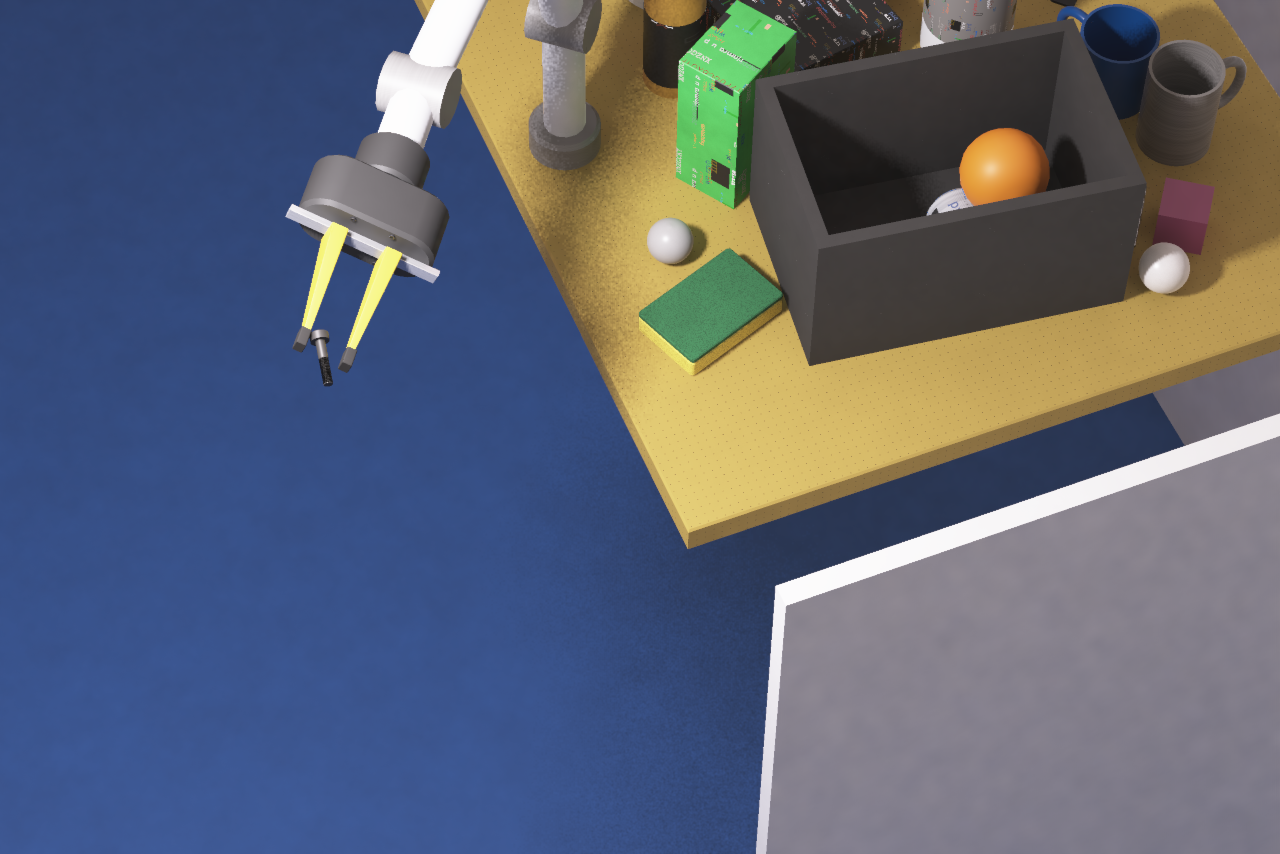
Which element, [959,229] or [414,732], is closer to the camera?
[959,229]

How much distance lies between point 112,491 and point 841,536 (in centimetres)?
87.6

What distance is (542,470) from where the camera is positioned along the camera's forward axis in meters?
4.231

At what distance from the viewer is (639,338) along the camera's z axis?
3181mm

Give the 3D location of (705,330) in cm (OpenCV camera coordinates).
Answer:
(5.9, -8.7, 315.5)

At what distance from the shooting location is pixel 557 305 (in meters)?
4.377

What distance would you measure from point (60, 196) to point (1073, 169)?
1683mm

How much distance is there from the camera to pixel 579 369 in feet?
14.171

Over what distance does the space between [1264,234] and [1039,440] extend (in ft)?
3.375

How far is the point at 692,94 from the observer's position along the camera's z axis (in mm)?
3180

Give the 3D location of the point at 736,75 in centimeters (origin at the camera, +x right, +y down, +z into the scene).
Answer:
(8.7, -31.6, 314.6)

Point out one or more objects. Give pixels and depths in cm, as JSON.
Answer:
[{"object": "cube", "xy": [1184, 215], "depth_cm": 321.1}, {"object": "box", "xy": [726, 99], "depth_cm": 315.3}]

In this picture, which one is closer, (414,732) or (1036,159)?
(1036,159)

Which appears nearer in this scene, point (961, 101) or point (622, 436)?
point (961, 101)

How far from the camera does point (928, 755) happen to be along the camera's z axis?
3.089 meters

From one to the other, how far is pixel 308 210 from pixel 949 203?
2.252 ft

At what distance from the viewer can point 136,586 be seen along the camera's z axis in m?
4.129

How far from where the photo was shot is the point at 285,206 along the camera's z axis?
446.5 cm
